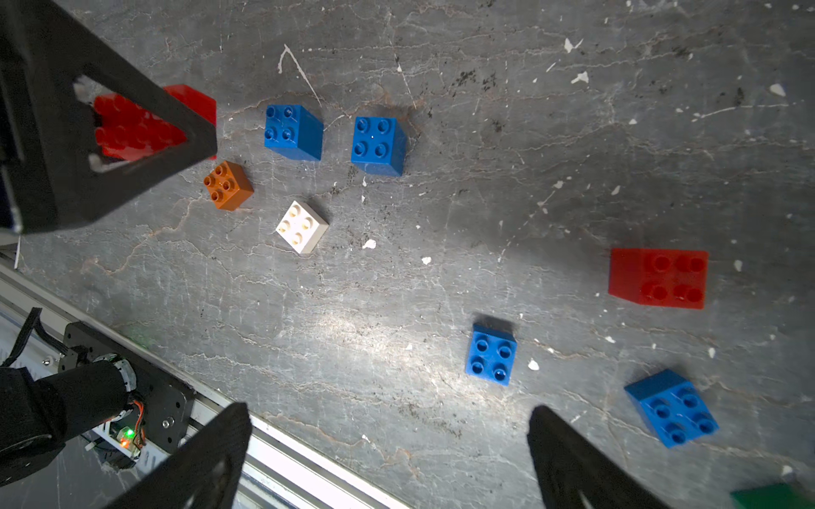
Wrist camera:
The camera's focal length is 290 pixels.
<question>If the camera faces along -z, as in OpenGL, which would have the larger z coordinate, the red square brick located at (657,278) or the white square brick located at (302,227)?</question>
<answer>the red square brick</answer>
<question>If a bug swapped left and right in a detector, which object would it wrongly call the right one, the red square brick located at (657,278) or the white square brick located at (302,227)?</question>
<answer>the white square brick</answer>
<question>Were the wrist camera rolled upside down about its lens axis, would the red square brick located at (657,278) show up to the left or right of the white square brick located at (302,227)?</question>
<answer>left</answer>
